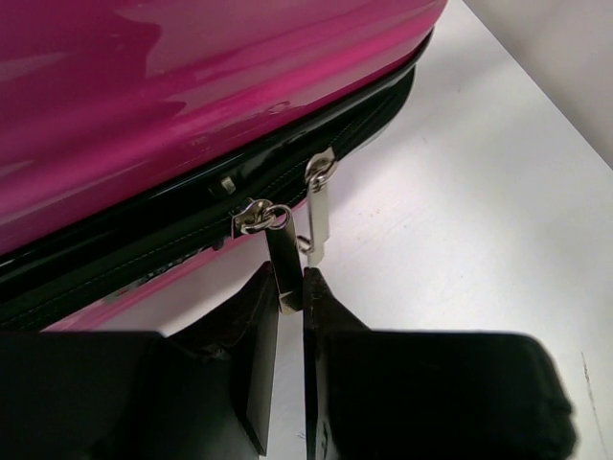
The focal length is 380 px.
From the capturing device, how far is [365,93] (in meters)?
0.117

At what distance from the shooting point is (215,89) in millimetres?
80

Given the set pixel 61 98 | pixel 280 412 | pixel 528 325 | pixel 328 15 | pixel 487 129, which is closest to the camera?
pixel 61 98

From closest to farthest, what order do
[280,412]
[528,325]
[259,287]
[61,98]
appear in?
[61,98]
[259,287]
[280,412]
[528,325]

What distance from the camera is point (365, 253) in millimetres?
259

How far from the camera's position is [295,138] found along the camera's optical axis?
109mm

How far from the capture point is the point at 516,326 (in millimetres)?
278

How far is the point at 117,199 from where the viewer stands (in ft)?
0.283

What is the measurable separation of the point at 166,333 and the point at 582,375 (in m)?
0.301

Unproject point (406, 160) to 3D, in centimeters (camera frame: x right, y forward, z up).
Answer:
(8.1, 30.4, 5.9)

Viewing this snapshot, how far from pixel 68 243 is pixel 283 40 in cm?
6.7

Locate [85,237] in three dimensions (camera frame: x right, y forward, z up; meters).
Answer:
(-0.052, 0.088, -0.001)

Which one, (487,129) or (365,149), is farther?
(487,129)

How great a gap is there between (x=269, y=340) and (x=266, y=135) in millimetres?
62

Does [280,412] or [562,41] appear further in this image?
[562,41]

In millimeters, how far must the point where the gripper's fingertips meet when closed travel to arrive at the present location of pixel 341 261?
105

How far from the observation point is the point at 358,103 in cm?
11.9

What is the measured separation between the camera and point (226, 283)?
0.220m

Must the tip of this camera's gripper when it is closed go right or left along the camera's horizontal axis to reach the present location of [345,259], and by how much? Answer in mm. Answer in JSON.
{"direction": "right", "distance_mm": 32}

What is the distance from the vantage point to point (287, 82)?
92 millimetres

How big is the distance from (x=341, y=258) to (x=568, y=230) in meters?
0.232

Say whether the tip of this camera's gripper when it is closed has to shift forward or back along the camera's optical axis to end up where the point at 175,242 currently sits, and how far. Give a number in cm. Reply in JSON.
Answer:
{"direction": "back", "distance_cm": 4.8}

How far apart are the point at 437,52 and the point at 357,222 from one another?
0.736ft

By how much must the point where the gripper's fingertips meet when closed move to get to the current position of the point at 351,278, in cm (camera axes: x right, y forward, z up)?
(3.5, 9.9, -1.3)

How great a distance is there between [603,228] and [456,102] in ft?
0.612

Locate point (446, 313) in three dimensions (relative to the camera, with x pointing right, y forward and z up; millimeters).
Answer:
(98, 262, -56)

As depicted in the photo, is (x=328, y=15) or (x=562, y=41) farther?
(x=562, y=41)
